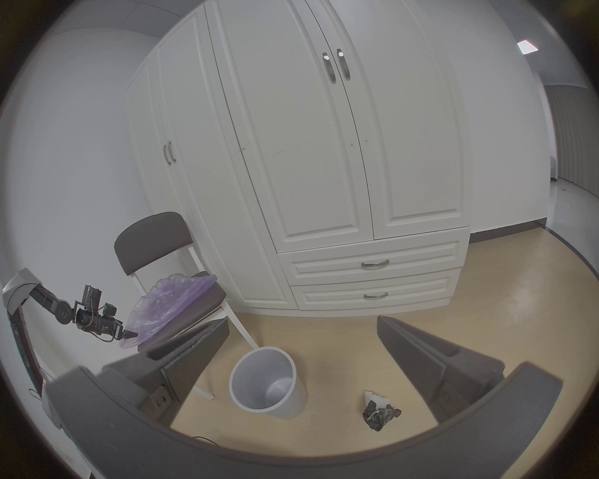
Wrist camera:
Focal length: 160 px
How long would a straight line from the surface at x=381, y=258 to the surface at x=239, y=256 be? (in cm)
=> 64.1 centimetres.
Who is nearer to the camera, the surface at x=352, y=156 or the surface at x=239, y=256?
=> The surface at x=352, y=156.
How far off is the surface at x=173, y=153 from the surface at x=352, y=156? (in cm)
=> 80.2 centimetres.
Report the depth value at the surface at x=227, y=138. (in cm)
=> 51.9 centimetres.
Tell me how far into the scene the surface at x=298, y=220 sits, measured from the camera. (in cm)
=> 60.6 centimetres.
